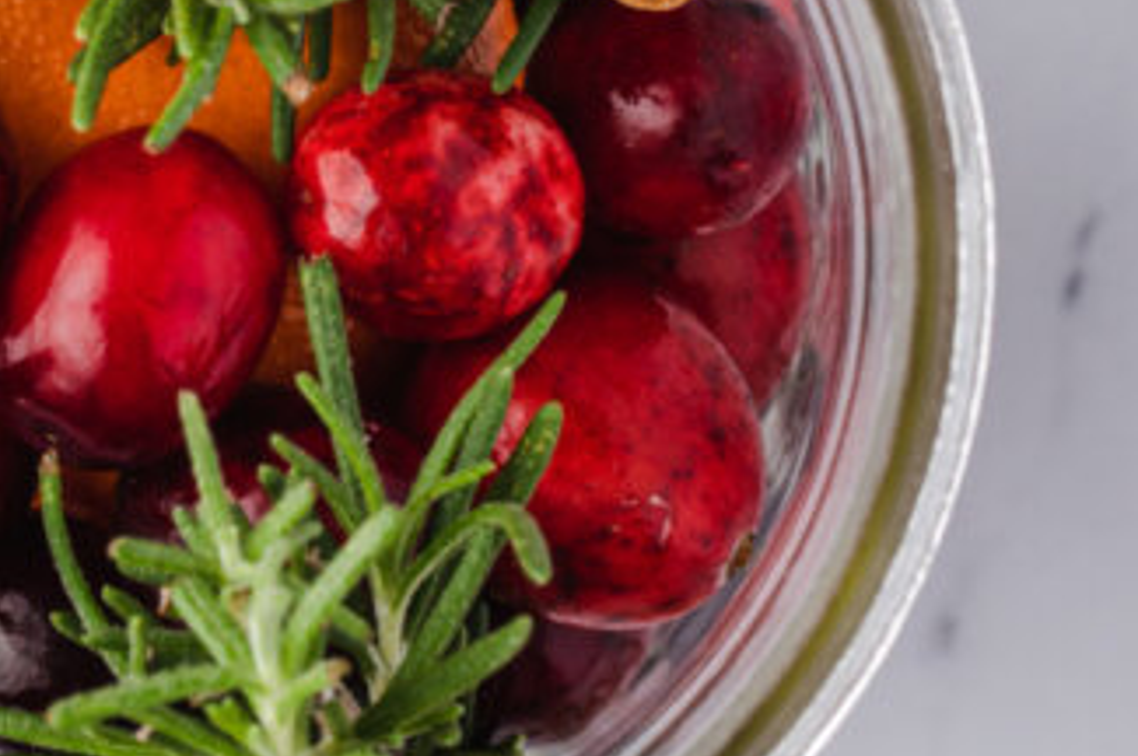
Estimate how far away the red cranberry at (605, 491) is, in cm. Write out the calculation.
Edge pixels: (486, 341), (679, 617)
Physical span ≈ 2.0 cm
Apparent span = √((679 − 486)² + (617 − 341)²) = 337 px
Focal length ≈ 6630 px
Distance from the camera = focal length × physical span / apparent span = 6630 × 2.0 / 337 = 39.3 cm
